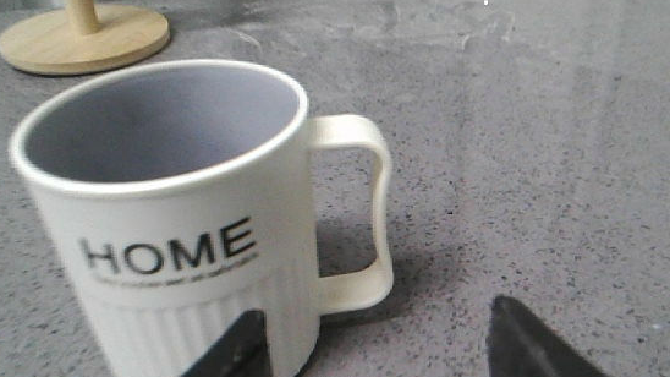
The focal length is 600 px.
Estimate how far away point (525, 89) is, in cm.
40.7
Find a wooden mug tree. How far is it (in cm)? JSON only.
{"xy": [87, 37], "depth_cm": 47.6}
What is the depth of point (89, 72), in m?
0.450
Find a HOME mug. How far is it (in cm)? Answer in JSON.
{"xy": [130, 202], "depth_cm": 14.7}
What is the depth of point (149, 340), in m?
0.178
